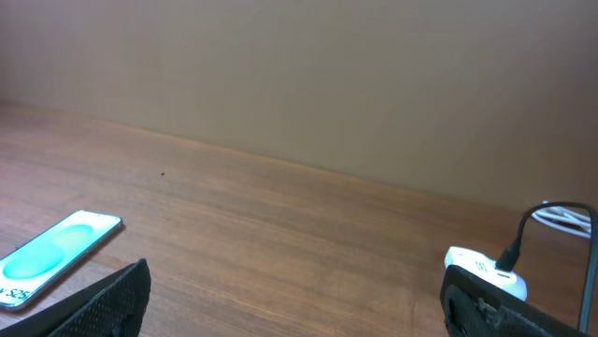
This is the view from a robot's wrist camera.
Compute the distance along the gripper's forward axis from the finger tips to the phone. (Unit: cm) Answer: 16.6
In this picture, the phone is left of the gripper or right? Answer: left
